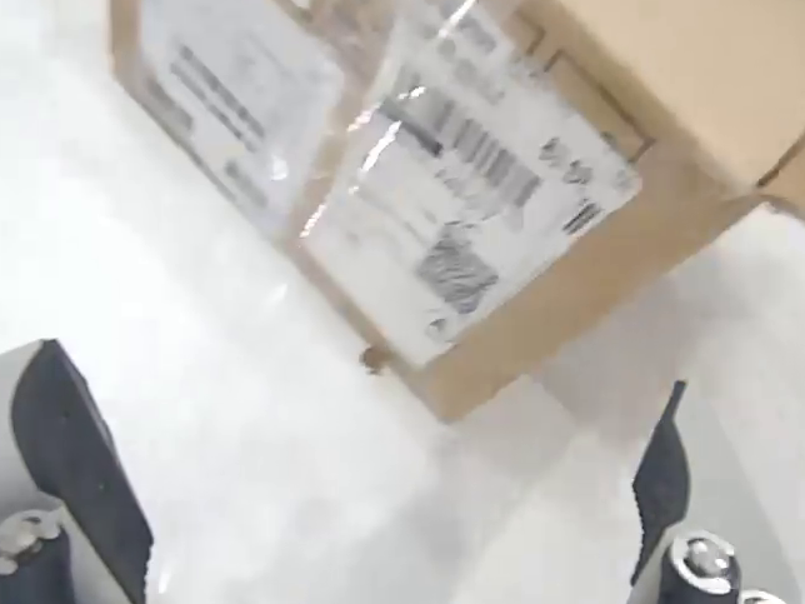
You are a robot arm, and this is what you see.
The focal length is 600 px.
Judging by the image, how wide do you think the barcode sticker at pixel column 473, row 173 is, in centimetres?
Probably around 7.6 centimetres.
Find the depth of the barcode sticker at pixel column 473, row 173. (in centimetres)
I'd say 18.1 centimetres.
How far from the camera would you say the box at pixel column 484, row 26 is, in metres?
0.154 metres, roughly.
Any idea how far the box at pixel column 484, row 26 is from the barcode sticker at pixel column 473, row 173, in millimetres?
approx 41 millimetres
